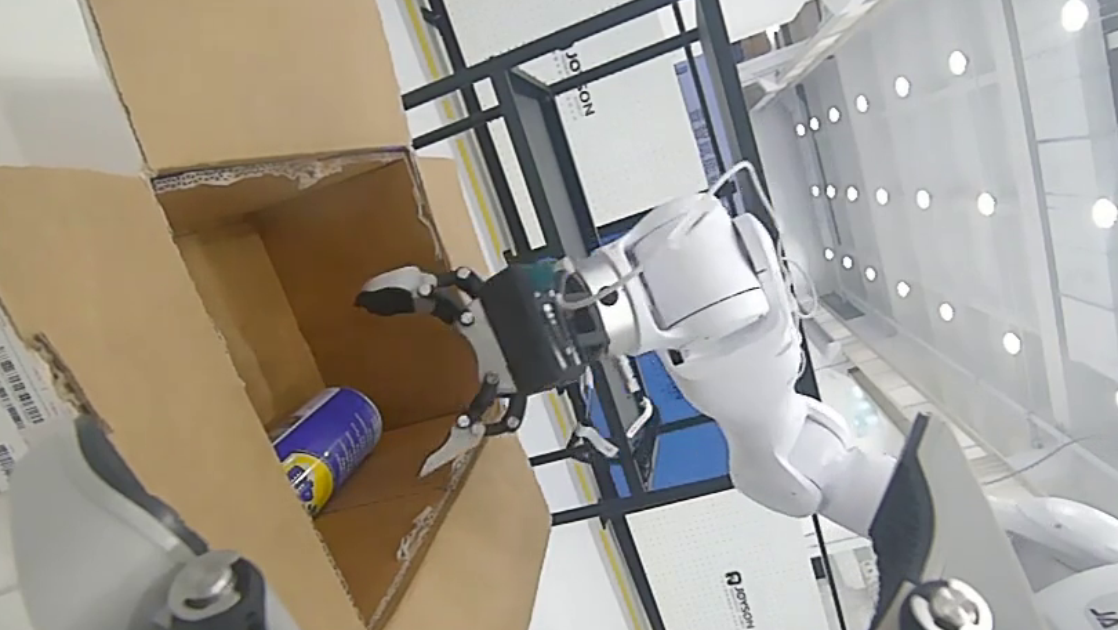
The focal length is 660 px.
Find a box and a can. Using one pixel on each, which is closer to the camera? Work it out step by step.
Box: at (262, 55), depth ≈ 33.5 cm
Can: at (329, 440), depth ≈ 48.1 cm
Depths: 33.5 < 48.1
Closer: box
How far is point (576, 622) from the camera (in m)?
3.01
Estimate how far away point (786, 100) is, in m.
6.10
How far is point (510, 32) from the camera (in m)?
2.99
